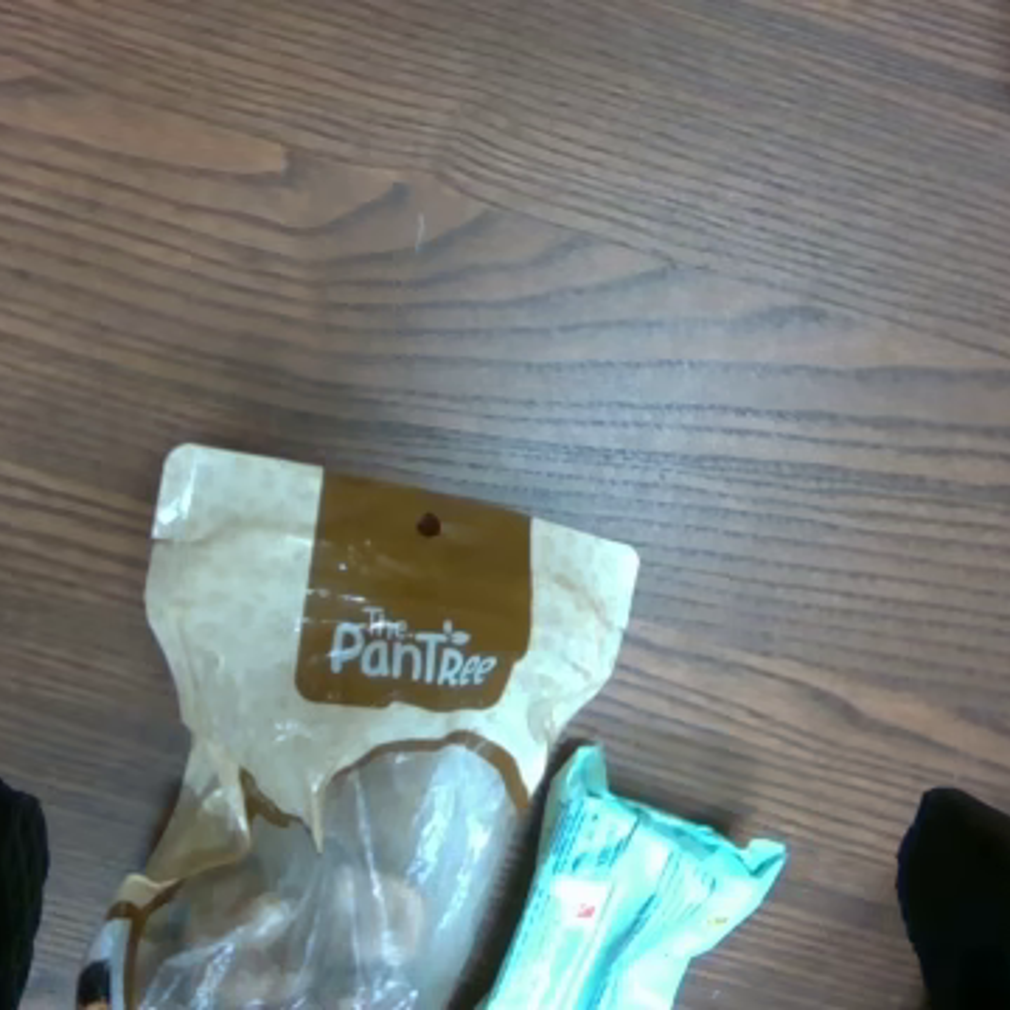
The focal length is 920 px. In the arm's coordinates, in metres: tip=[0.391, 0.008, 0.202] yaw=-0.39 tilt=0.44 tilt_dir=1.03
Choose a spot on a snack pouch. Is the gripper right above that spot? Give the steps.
Snack pouch: pixel (388, 618)
Spot straight below the gripper: (417, 618)
Offset right in the image ≈ -0.008 m
Offset up in the image ≈ 0.000 m
Image right, in the arm's axes = (cos(yaw), sin(yaw)) = (cos(-0.39), sin(-0.39)) = (0.925, -0.380)
Image up, in the arm's axes = (-sin(yaw), cos(yaw)) = (0.380, 0.925)
Move = offset right × image right + offset up × image up = -0.008 × (0.925, -0.380) + 0.000 × (0.380, 0.925) = (-0.007, 0.003) m
Target = tip + move = (0.391, 0.008) + (-0.007, 0.003) = (0.384, 0.011) m
Distance to move = √((-0.007)² + 0.003²) = 0.008 m
Lined up (within 0.02 m)? 0.008 < 0.02, so yes
